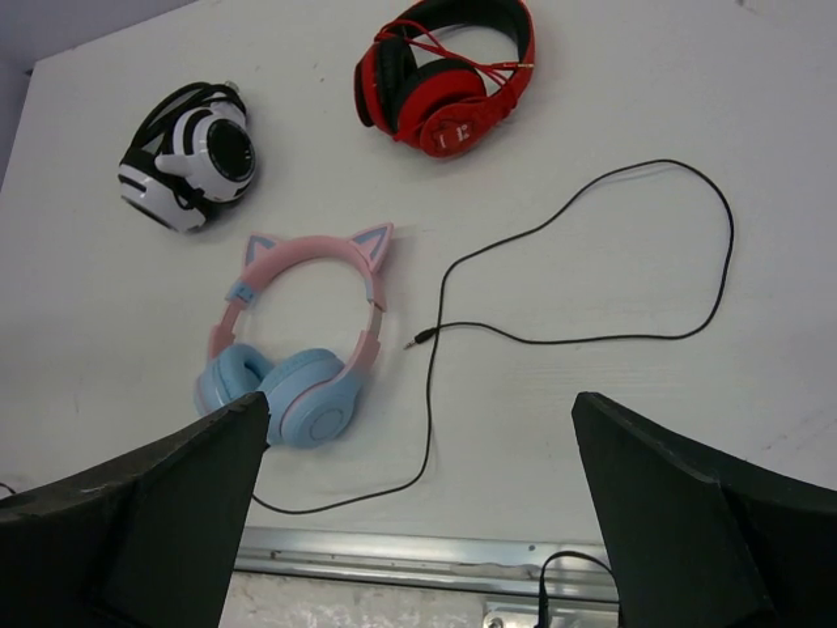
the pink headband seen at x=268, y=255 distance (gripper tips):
17in
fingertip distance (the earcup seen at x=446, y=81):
14in
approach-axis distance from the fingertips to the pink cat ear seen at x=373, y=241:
12in
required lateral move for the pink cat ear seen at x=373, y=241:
left
